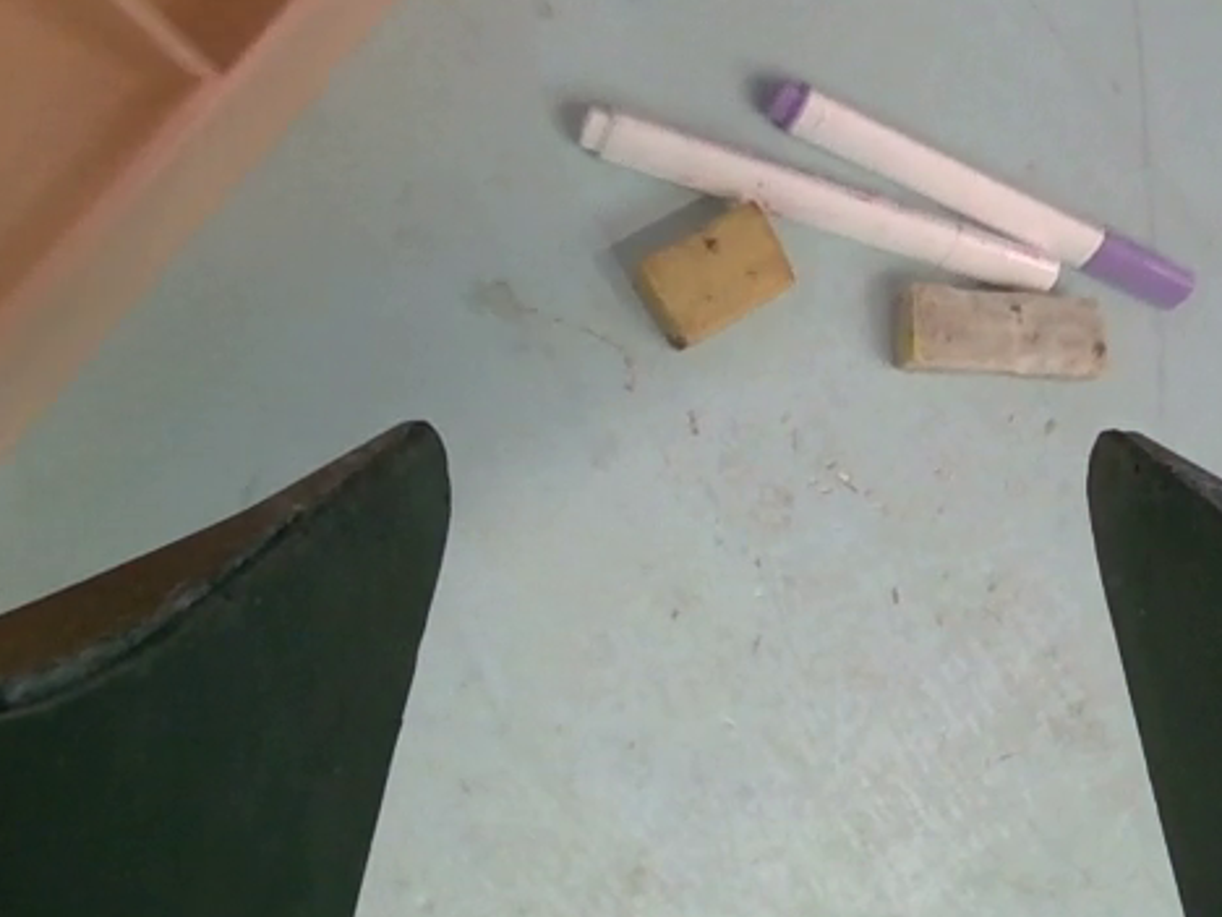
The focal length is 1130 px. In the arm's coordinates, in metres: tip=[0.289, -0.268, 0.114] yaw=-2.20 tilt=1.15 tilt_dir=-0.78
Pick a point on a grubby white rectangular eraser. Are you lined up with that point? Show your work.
Grubby white rectangular eraser: at (972, 330)
Going straight down, the gripper lands at: (612, 513)
Gap right in the image ≈ 0.085 m
Gap up in the image ≈ 0.045 m
Image right, in the arm's axes = (cos(yaw), sin(yaw)) = (cos(-2.20), sin(-2.20)) = (-0.589, -0.808)
Image up, in the arm's axes = (-sin(yaw), cos(yaw)) = (0.808, -0.589)
Move = gap right · image right + gap up · image up = 0.085 · (-0.589, -0.808) + 0.045 · (0.808, -0.589) = (-0.014, -0.095) m
Goal = tip + move = (0.289, -0.268) + (-0.014, -0.095) = (0.275, -0.363) m
Length of the move = √((-0.014)² + (-0.095)²) = 0.096 m
Lined up (within 0.02 m)? 0.096 ≥ 0.02, so no
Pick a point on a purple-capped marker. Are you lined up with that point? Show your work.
Purple-capped marker: at (802, 111)
Going straight down, the gripper lands at: (612, 513)
Gap right in the image ≈ 0.041 m
Gap up in the image ≈ 0.095 m
Image right, in the arm's axes = (cos(yaw), sin(yaw)) = (cos(-2.20), sin(-2.20)) = (-0.589, -0.808)
Image up, in the arm's axes = (-sin(yaw), cos(yaw)) = (0.808, -0.589)
Move = gap right · image right + gap up · image up = 0.041 · (-0.589, -0.808) + 0.095 · (0.808, -0.589) = (0.053, -0.089) m
Goal = tip + move = (0.289, -0.268) + (0.053, -0.089) = (0.342, -0.357) m
Length of the move = √(0.053² + (-0.089)²) = 0.104 m
Lined up (within 0.02 m)? 0.104 ≥ 0.02, so no
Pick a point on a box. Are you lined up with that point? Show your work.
Box: at (3, 3)
Going straight down, the gripper lands at: (612, 513)
Gap right in the image ≈ -0.119 m
Gap up in the image ≈ 0.085 m
Image right, in the arm's axes = (cos(yaw), sin(yaw)) = (cos(-2.20), sin(-2.20)) = (-0.589, -0.808)
Image up, in the arm's axes = (-sin(yaw), cos(yaw)) = (0.808, -0.589)
Move = gap right · image right + gap up · image up = -0.119 · (-0.589, -0.808) + 0.085 · (0.808, -0.589) = (0.139, 0.046) m
Goal = tip + move = (0.289, -0.268) + (0.139, 0.046) = (0.428, -0.222) m
Length of the move = √(0.139² + 0.046²) = 0.146 m
Lined up (within 0.02 m)? 0.146 ≥ 0.02, so no
